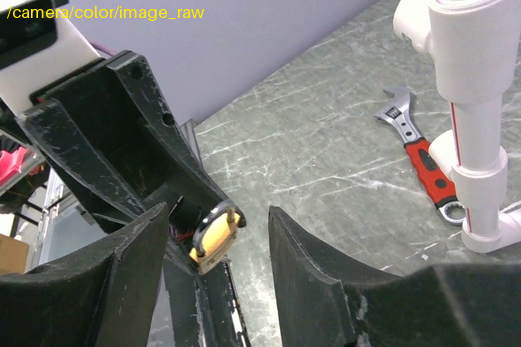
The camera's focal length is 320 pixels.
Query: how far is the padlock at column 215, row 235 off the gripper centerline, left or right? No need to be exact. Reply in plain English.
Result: The horizontal offset in the image from the tool tip to the padlock at column 215, row 235 is 2 millimeters to the left.
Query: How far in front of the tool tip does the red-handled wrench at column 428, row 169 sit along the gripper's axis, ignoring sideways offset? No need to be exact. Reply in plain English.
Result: The along-axis distance from the fingertips to the red-handled wrench at column 428, row 169 works out to 191 millimeters.
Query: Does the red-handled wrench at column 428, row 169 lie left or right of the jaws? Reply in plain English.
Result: Measured against the claw, the red-handled wrench at column 428, row 169 lies right.
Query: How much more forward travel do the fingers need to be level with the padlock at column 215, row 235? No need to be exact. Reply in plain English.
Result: The gripper's remaining advance to be level with the padlock at column 215, row 235 is 7 millimeters.
